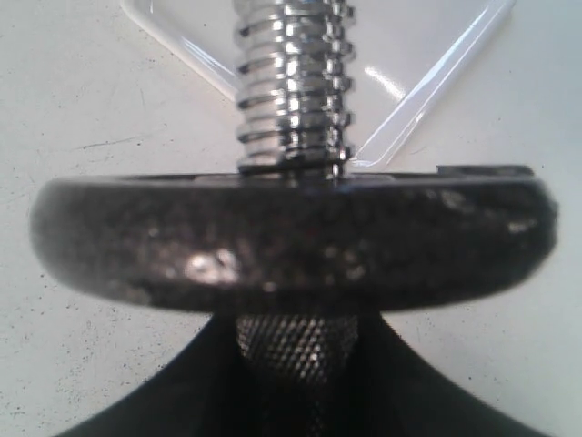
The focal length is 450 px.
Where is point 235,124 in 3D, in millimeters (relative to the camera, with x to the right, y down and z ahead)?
(-30, -42, 253)

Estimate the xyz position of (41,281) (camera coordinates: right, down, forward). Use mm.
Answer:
(-106, 36, 194)

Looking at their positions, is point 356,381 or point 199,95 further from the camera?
point 199,95

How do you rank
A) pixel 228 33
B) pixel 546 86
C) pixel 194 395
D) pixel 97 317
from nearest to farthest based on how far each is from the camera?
pixel 194 395, pixel 97 317, pixel 228 33, pixel 546 86

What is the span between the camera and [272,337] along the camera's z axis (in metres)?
0.08

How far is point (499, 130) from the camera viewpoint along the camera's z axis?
0.978 ft

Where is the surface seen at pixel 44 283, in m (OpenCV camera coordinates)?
(-0.105, 0.037, 0.194)

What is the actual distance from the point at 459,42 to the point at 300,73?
28.8 cm

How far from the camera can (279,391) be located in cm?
8.5

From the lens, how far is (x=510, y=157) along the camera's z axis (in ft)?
0.95

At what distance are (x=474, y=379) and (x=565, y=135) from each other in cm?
18.7

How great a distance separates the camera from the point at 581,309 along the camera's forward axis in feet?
0.82

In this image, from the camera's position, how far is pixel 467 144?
286 mm

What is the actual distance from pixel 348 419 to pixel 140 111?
0.20m

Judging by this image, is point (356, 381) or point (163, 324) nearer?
point (356, 381)

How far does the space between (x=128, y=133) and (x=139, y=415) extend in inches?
7.60

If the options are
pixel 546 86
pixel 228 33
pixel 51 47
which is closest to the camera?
pixel 51 47

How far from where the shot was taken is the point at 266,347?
0.275 ft

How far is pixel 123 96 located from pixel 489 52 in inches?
10.19

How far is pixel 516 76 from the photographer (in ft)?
1.07

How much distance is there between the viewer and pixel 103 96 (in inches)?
9.48

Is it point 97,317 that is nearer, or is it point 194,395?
point 194,395

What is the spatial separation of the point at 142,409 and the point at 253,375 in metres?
0.03
